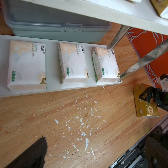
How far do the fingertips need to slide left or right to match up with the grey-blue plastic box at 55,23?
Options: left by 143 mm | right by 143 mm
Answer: left by 143 mm
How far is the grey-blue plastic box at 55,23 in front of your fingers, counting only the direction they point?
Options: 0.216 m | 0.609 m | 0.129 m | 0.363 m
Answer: 0.363 m
